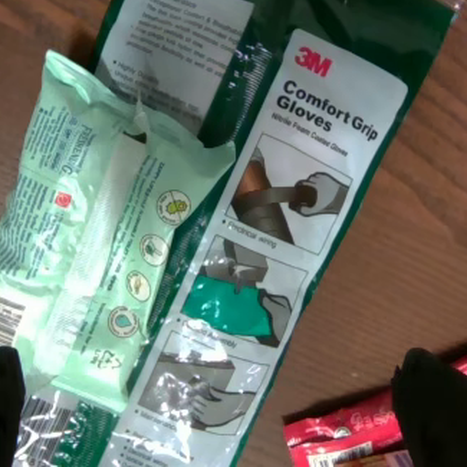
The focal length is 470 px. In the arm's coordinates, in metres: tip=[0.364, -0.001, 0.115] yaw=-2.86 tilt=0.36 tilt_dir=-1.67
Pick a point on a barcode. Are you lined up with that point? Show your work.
Barcode: pixel (3, 316)
Spot straight below the gripper: (170, 256)
Error right in the picture ≈ -0.066 m
Error up in the picture ≈ -0.019 m
Picture right, in the arm's axes = (cos(yaw), sin(yaw)) = (cos(-2.86), sin(-2.86)) = (-0.961, -0.278)
Picture up, in the arm's axes = (-sin(yaw), cos(yaw)) = (0.278, -0.961)
Move = error right × picture right + error up × picture up = -0.066 × (-0.961, -0.278) + (-0.019) × (0.278, -0.961) = (0.058, 0.037) m
Target = tip + move = (0.364, -0.001) + (0.058, 0.037) = (0.422, 0.036) m
Distance to move = √(0.058² + 0.037²) = 0.069 m
Lined up (within 0.02 m)? 0.069 ≥ 0.02, so no
